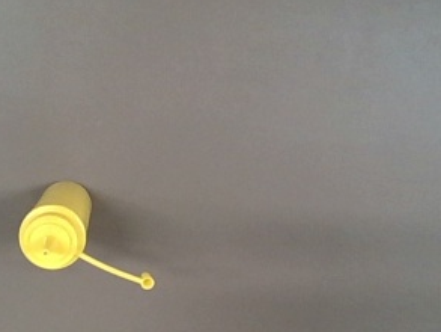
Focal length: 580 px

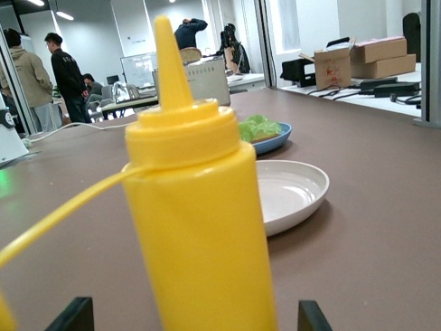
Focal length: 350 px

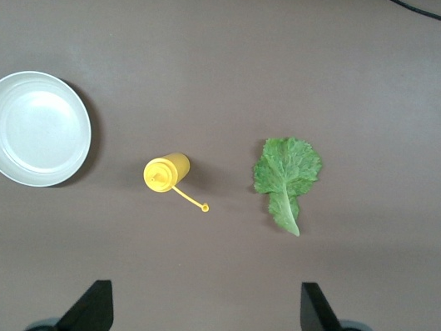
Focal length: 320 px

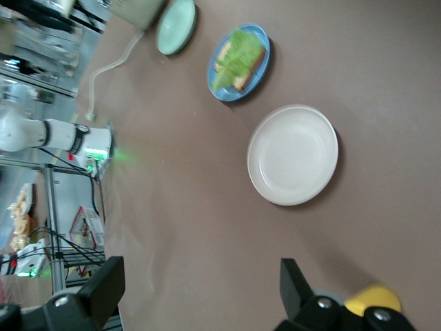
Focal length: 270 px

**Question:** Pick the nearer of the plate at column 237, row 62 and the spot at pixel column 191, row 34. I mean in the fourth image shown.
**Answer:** plate at column 237, row 62

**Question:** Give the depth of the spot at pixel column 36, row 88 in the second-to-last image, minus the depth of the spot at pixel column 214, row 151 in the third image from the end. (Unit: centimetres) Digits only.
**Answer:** 46.6

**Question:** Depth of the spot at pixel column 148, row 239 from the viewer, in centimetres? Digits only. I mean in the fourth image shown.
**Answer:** 84.9

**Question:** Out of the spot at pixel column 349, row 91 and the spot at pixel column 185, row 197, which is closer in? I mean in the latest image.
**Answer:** spot at pixel column 349, row 91

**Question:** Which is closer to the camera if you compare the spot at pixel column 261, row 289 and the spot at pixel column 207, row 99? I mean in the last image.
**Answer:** spot at pixel column 261, row 289

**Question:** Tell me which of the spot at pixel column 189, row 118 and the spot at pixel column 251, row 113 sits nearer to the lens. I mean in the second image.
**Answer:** spot at pixel column 189, row 118

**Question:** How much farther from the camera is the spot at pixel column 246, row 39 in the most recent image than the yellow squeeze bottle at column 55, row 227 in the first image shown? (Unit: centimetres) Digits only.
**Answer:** 24.2

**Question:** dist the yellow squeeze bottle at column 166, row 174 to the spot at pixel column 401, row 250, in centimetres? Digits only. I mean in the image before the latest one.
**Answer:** 46.5

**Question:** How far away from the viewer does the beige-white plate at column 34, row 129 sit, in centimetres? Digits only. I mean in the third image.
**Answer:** 58.6

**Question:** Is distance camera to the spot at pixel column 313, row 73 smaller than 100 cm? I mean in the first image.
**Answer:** yes

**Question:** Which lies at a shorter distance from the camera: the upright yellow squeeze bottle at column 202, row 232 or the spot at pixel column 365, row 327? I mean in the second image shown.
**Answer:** upright yellow squeeze bottle at column 202, row 232

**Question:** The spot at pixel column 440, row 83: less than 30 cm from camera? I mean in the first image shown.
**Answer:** no

